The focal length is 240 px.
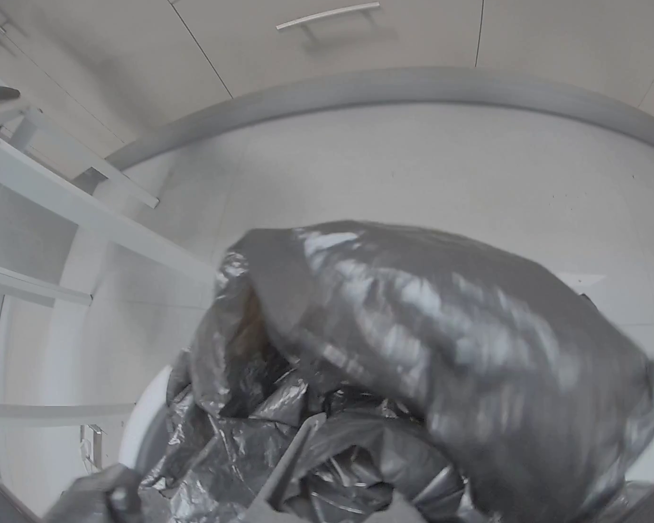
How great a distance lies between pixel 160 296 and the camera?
439 millimetres

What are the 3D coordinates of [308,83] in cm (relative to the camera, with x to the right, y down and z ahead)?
(-3.6, -36.4, 44.6)

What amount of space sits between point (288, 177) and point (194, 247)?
23.4 cm

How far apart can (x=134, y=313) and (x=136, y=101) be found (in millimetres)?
479

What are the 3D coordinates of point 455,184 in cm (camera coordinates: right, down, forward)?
(20.9, -13.0, 37.0)

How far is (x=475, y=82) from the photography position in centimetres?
38.4

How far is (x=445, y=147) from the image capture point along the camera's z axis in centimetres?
40.3

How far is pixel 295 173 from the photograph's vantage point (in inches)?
18.16

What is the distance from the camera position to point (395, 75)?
0.408m

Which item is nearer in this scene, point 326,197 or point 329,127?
point 326,197

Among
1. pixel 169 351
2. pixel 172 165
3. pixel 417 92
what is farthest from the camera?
pixel 172 165

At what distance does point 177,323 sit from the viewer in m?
0.404

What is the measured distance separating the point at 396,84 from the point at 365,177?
0.737 ft

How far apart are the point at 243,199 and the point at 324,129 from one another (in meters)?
0.224

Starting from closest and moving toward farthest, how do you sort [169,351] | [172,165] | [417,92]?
[169,351], [417,92], [172,165]

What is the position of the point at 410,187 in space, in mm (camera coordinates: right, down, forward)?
(137, -124, 387)

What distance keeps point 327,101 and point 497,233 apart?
0.437 meters

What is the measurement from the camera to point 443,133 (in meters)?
0.417

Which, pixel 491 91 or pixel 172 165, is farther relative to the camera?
pixel 172 165

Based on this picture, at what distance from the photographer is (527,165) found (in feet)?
1.150

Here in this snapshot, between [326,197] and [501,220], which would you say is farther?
[326,197]

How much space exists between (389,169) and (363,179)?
0.049m

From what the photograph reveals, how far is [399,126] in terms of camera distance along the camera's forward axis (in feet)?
1.467
